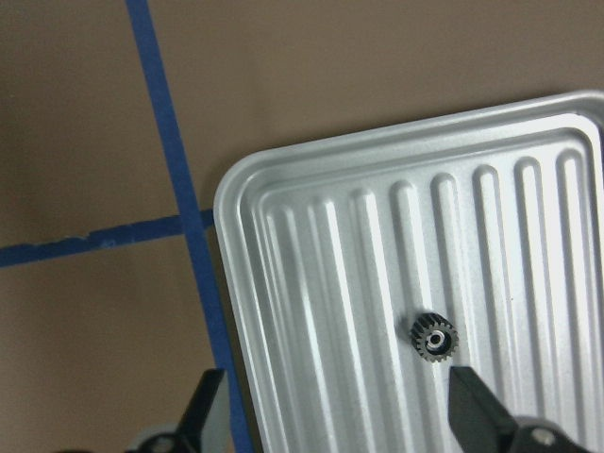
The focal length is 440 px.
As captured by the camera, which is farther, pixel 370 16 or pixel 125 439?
pixel 125 439

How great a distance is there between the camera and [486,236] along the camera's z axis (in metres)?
0.217

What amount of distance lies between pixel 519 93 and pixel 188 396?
0.744ft

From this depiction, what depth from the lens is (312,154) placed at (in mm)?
208

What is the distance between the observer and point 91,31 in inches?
8.05

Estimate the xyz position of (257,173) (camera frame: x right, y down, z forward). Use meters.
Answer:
(-0.022, -0.026, 0.210)

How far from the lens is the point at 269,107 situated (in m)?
0.210

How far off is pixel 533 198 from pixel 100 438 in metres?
0.259

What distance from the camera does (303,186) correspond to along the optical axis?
0.213m

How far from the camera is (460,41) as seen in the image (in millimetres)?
205

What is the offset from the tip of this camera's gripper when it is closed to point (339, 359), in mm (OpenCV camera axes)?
(7, 11, 68)

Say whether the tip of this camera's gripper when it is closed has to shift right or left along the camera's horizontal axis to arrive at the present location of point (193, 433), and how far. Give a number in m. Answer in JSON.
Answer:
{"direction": "left", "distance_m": 0.040}

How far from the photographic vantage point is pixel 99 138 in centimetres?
21.2

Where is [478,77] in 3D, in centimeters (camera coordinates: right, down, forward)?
(8.2, -7.0, 20.7)

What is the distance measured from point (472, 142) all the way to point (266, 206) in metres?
0.103

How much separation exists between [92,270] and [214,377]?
0.116 meters

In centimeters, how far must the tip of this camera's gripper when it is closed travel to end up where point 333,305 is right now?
6.6

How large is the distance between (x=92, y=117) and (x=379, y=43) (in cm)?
14.1

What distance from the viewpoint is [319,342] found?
0.227 meters

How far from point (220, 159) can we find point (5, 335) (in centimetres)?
14.8

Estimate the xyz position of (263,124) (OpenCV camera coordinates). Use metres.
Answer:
(-0.019, -0.049, 0.211)

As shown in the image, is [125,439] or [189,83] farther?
[125,439]

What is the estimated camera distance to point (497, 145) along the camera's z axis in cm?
21.0

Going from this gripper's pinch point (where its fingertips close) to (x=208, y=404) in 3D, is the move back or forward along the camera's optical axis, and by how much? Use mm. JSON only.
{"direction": "back", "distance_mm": 35}

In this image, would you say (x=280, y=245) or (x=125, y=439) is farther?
(x=125, y=439)
